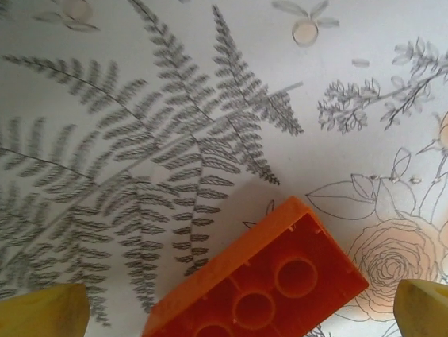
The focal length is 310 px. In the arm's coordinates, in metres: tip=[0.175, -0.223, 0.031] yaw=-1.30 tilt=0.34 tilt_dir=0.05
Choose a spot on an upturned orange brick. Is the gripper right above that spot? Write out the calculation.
Upturned orange brick: at (257, 297)
Going straight down, the gripper lands at: (240, 295)
Gap right in the picture ~ 0.006 m
Gap up in the picture ~ -0.002 m
Picture right, in the arm's axes = (cos(yaw), sin(yaw)) = (cos(-1.30), sin(-1.30)) = (0.267, -0.964)
Picture up, in the arm's axes = (-sin(yaw), cos(yaw)) = (0.964, 0.267)
Move = gap right * picture right + gap up * picture up = 0.006 * (0.267, -0.964) + (-0.002) * (0.964, 0.267) = (0.000, -0.006) m
Goal = tip + move = (0.175, -0.223) + (0.000, -0.006) = (0.175, -0.229) m
Distance to move = sqrt(0.000**2 + (-0.006)**2) = 0.006 m
Lined up (within 0.02 m)? 0.006 < 0.02, so yes
